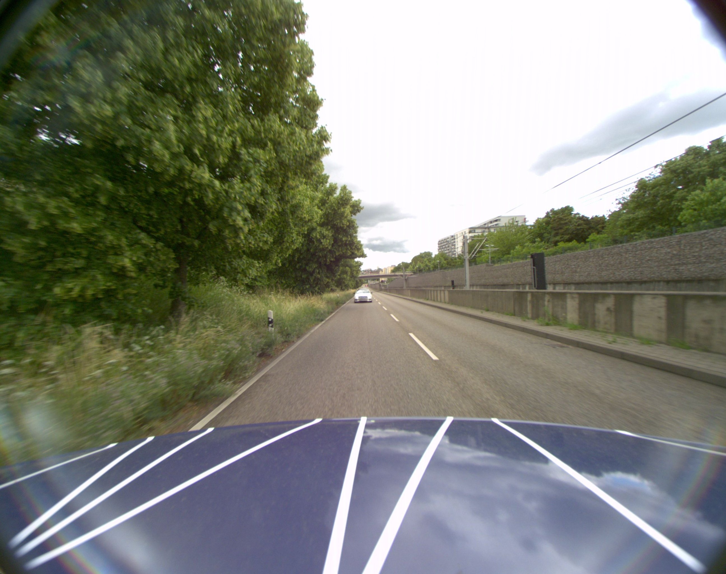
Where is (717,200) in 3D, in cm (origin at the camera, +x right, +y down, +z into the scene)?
(2326, -589, 1678)

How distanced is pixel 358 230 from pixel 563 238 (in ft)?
141

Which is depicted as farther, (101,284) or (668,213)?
(668,213)

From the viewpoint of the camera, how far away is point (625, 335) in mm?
5692

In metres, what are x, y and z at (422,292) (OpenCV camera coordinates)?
(5.96, 0.31, 26.04)

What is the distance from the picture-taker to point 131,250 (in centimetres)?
438

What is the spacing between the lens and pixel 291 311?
11341mm

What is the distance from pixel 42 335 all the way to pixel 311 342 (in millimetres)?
5373

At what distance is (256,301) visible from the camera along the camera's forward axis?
1147 cm

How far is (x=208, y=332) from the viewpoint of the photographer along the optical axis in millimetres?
6458

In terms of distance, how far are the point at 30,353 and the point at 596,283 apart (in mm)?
23396

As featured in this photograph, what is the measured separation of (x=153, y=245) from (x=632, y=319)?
1054 cm

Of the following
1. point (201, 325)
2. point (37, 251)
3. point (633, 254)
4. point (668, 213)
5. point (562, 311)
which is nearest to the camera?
point (37, 251)

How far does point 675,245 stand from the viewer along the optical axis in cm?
1255

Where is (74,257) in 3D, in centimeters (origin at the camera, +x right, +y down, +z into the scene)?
(-437, -48, 384)

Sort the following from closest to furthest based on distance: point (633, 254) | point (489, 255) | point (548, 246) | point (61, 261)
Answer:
point (61, 261) < point (633, 254) < point (548, 246) < point (489, 255)

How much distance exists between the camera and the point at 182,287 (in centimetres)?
609

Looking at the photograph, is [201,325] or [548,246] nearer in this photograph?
[201,325]

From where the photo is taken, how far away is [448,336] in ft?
27.2

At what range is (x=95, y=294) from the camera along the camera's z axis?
3.77 meters

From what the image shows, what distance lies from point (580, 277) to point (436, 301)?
996 cm

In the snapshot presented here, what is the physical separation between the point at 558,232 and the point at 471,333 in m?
50.6

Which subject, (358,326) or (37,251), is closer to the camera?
(37,251)
